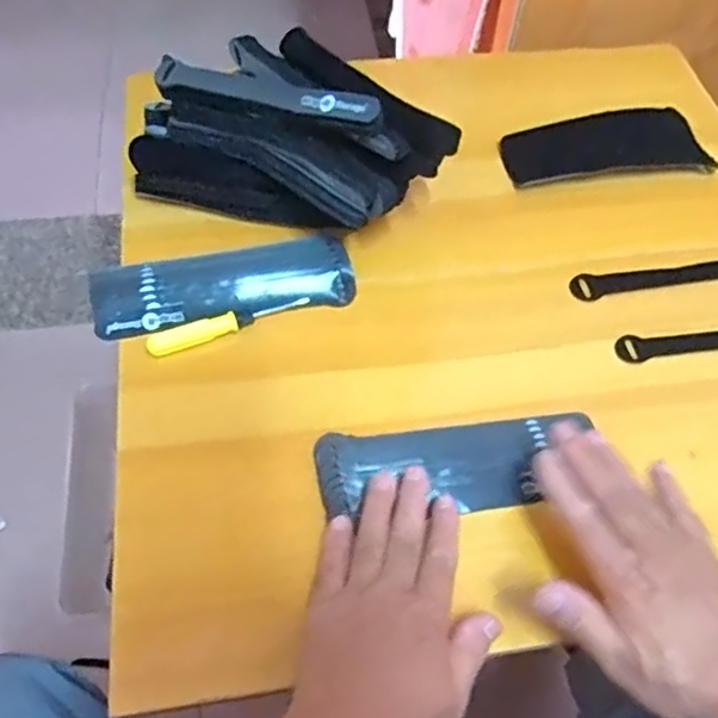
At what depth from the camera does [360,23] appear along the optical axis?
6.287ft

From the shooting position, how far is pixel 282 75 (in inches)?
22.86

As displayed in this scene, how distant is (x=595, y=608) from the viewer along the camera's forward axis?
391mm

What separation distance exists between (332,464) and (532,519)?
14.0cm

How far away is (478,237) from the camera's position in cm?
63.2

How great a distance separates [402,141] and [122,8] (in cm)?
140.7

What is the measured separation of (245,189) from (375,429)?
0.236 metres

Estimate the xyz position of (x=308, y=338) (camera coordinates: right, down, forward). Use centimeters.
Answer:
(-4.0, -1.6, 55.8)

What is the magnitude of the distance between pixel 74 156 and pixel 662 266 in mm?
1345

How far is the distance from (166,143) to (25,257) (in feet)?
2.502

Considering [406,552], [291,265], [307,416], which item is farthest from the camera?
[291,265]

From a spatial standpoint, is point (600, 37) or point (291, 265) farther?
point (600, 37)

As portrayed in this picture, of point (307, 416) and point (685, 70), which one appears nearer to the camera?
point (307, 416)

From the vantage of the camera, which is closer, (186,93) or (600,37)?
(186,93)

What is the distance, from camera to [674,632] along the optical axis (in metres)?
0.378

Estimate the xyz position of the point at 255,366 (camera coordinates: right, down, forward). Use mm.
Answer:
(-79, 6, 539)

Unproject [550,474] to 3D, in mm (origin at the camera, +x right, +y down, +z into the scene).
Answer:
(118, 71, 436)

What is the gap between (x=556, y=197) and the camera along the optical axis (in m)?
0.649

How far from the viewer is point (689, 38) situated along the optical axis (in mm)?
911

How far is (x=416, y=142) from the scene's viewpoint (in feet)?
1.827

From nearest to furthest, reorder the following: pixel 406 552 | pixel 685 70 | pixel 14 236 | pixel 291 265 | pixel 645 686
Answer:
1. pixel 645 686
2. pixel 406 552
3. pixel 291 265
4. pixel 685 70
5. pixel 14 236

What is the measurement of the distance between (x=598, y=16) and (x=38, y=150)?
4.027 ft

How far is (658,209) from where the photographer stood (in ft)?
2.112
